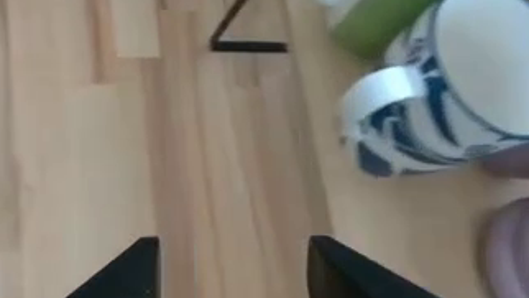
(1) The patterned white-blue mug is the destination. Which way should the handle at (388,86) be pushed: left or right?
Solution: Right.
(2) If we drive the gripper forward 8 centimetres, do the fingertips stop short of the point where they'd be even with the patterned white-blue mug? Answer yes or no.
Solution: Yes.
